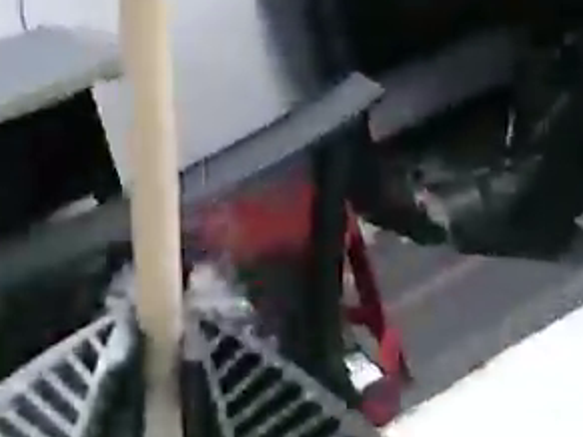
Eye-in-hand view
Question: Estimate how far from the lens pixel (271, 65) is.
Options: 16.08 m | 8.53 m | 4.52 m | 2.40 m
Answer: 2.40 m

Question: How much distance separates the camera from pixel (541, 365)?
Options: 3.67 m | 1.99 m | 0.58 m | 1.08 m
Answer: 0.58 m

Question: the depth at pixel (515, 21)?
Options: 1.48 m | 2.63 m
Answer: 2.63 m

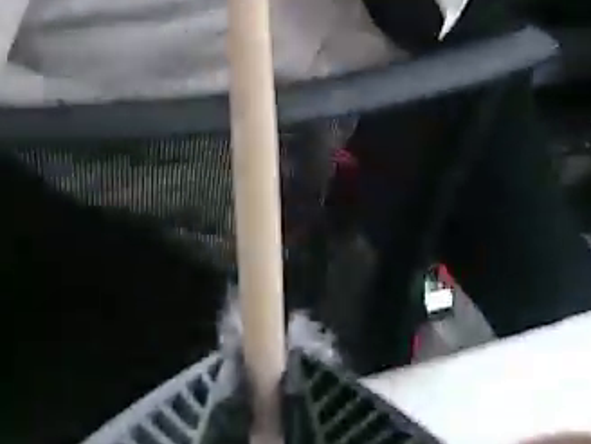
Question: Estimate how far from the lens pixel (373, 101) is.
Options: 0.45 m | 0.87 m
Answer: 0.45 m

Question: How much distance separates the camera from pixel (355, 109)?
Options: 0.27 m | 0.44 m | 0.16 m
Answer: 0.44 m

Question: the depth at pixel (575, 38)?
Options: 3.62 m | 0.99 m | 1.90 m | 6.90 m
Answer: 1.90 m

